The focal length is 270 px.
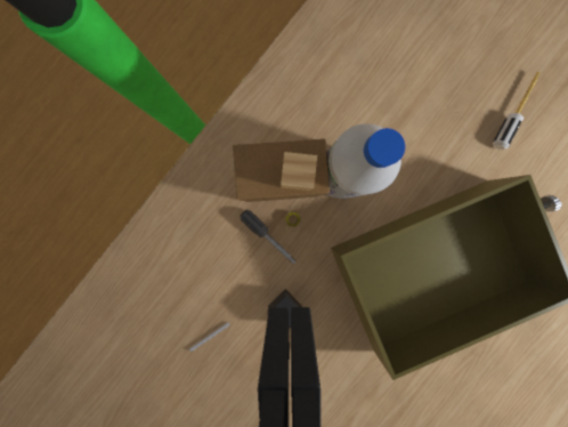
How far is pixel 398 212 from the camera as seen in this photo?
0.379 meters

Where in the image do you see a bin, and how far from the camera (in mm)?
(455, 273), 378 mm

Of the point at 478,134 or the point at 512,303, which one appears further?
the point at 478,134

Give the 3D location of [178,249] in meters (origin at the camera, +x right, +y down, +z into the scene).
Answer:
(-0.148, 0.050, 0.376)

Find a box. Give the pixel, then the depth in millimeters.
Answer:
(267, 170), 277 millimeters

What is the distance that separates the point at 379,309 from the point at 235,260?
216 millimetres

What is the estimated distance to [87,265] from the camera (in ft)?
4.064

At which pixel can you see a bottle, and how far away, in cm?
(357, 160), 23.6 cm

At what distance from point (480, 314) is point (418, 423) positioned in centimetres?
18.4

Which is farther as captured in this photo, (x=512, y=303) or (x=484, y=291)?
(x=484, y=291)

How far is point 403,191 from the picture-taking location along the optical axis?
379mm

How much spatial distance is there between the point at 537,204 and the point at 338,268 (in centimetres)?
25.3

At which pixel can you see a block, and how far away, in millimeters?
(299, 171), 246 millimeters

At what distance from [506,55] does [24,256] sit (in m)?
1.784

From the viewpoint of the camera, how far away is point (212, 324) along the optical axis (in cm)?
37.9

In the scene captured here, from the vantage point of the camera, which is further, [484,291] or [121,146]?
[121,146]

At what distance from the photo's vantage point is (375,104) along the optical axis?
0.376m

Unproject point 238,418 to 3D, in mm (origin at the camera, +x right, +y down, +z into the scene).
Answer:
(-64, 292, 381)

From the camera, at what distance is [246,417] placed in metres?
0.381

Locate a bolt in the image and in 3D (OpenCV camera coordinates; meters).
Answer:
(551,203), at (0.372, -0.013, 0.363)

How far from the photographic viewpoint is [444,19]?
375 mm

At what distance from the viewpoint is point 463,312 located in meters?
0.374

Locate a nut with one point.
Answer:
(294, 224)
